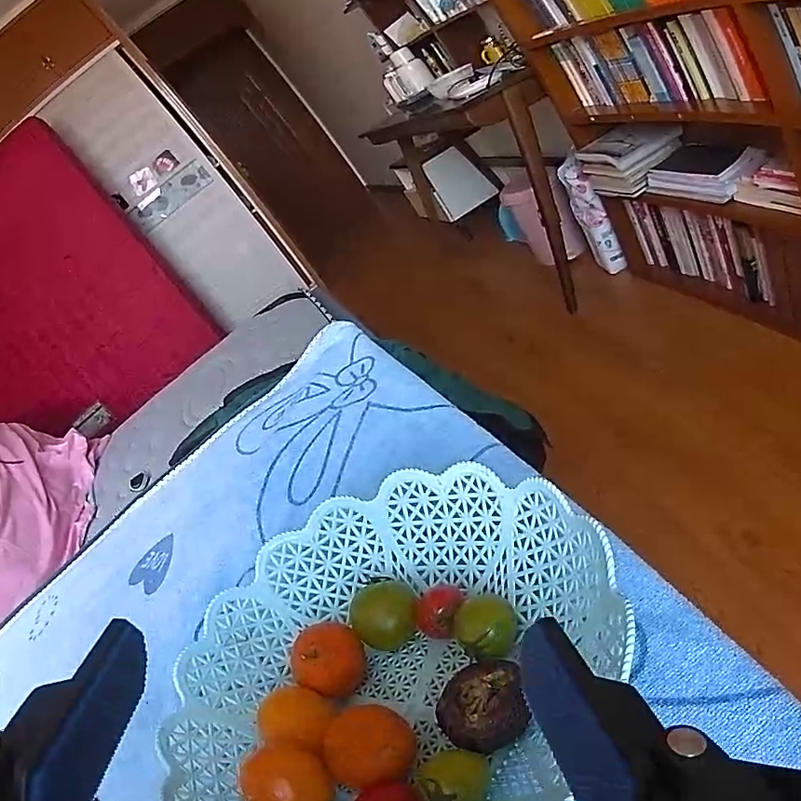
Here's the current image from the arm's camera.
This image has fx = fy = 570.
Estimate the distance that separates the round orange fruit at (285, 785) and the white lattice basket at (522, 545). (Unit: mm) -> 149 mm
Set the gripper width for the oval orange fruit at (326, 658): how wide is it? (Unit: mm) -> 37 mm
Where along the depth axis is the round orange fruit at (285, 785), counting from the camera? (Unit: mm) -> 209 mm
